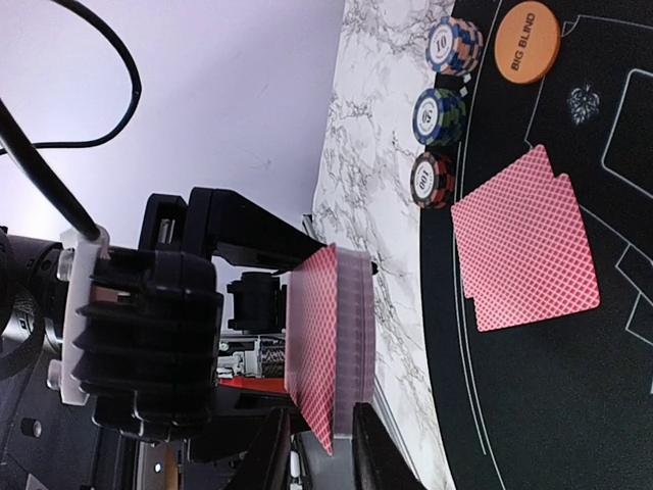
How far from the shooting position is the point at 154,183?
0.607 meters

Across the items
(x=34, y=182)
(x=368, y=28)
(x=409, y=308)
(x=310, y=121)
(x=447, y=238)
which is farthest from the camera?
(x=310, y=121)

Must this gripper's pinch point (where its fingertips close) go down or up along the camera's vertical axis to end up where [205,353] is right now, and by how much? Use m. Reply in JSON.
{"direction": "up", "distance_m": 0.033}

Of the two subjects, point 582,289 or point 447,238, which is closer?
point 582,289

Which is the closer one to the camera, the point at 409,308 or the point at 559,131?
the point at 559,131

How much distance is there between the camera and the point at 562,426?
123mm

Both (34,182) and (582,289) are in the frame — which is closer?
(34,182)

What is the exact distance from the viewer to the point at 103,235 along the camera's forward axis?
0.075 metres

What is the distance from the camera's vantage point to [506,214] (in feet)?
0.574

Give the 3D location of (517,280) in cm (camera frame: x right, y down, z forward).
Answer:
(10.6, 2.0, 16.5)

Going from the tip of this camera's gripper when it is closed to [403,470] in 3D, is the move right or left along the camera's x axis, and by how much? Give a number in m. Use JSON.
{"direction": "right", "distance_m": 0.016}

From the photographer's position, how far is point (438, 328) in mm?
238

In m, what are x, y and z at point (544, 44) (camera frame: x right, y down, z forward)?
(0.114, -0.100, 0.132)

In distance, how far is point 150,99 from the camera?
0.518 meters

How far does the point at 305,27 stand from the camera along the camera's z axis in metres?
0.501

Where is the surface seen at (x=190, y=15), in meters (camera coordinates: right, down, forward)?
(-0.203, -0.360, 0.455)

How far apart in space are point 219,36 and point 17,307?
1.706ft

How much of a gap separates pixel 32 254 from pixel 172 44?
0.489 meters

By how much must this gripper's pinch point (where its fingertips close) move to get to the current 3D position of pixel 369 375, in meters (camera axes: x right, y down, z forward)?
(0.015, -0.010, 0.011)

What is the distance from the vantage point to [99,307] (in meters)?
0.053

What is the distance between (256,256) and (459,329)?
14.4 centimetres

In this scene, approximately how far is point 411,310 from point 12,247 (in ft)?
0.916

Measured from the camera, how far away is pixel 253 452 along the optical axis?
68 millimetres

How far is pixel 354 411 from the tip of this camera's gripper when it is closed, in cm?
1.0

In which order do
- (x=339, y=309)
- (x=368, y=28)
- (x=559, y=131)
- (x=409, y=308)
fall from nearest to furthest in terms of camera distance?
(x=339, y=309), (x=559, y=131), (x=409, y=308), (x=368, y=28)

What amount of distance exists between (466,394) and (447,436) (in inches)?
1.65

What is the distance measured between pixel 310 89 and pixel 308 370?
0.537 meters
